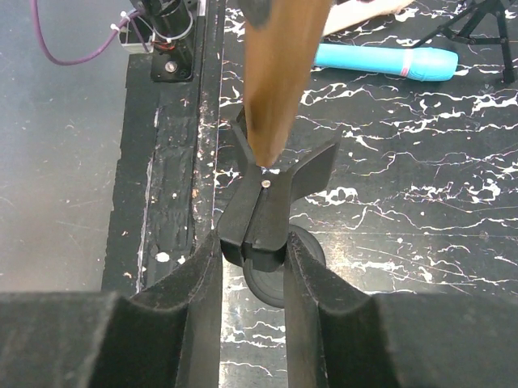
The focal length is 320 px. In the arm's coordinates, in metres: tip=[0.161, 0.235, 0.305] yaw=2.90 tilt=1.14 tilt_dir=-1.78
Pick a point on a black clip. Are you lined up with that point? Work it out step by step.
Black clip: at (252, 225)
Where the gripper would land, going straight down: (256, 239)
Offset right in the picture ≈ -0.001 m
Offset up in the picture ≈ 0.003 m
Picture right, in the arm's axes = (cos(yaw), sin(yaw)) = (cos(2.90), sin(2.90)) = (-0.971, 0.239)
Picture up, in the arm's axes = (-sin(yaw), cos(yaw)) = (-0.239, -0.971)
Move = offset right · picture right + offset up · picture up = -0.001 · (-0.971, 0.239) + 0.003 · (-0.239, -0.971) = (0.000, -0.003) m
New position = tip + move = (0.161, 0.235) + (0.000, -0.003) = (0.161, 0.232) m
Distance to move = √(0.000² + (-0.003)²) = 0.003 m
Lined up (within 0.02 m)? 0.003 < 0.02, so yes
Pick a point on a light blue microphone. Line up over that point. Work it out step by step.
Light blue microphone: at (423, 64)
Where the gripper would land, going straight down: (256, 239)
Offset right in the picture ≈ 0.213 m
Offset up in the picture ≈ 0.276 m
Picture right, in the arm's axes = (cos(yaw), sin(yaw)) = (cos(2.90), sin(2.90)) = (-0.971, 0.239)
Picture up, in the arm's axes = (-sin(yaw), cos(yaw)) = (-0.239, -0.971)
Move = offset right · picture right + offset up · picture up = 0.213 · (-0.971, 0.239) + 0.276 · (-0.239, -0.971) = (-0.273, -0.217) m
New position = tip + move = (0.161, 0.235) + (-0.273, -0.217) = (-0.112, 0.018) m
Distance to move = √((-0.273)² + (-0.217)²) = 0.349 m
Lined up already (within 0.02 m)? 0.349 ≥ 0.02, so no
